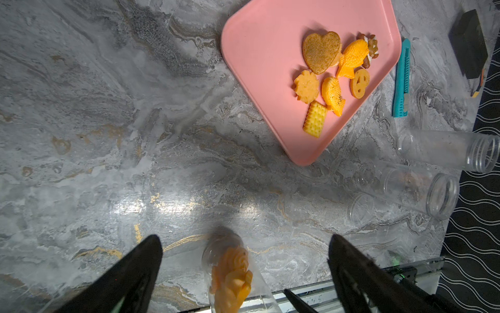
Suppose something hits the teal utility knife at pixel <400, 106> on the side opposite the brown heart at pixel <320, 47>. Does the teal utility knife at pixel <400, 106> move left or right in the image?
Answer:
Left
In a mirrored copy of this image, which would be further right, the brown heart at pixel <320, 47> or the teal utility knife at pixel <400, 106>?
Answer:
The brown heart
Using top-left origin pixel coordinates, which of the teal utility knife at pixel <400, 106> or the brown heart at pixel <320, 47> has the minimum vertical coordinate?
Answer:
The brown heart
